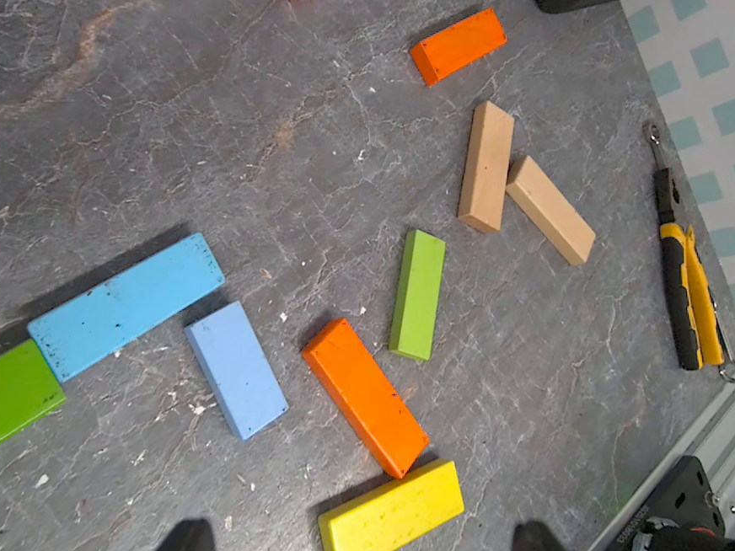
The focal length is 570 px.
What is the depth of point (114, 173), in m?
0.286
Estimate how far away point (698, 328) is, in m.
0.514
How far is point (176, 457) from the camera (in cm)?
27.5
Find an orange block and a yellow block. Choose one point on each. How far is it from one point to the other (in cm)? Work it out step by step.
Orange block: at (337, 356), depth ≈ 31.7 cm
Yellow block: at (365, 528), depth ≈ 30.3 cm
Offset in the image plane ≈ 8.5 cm
Depth offset = 31.7 - 30.3 = 1.4 cm
Distance = √(offset in the image plane² + depth offset²) = √(8.5² + 1.4²) = 8.6 cm
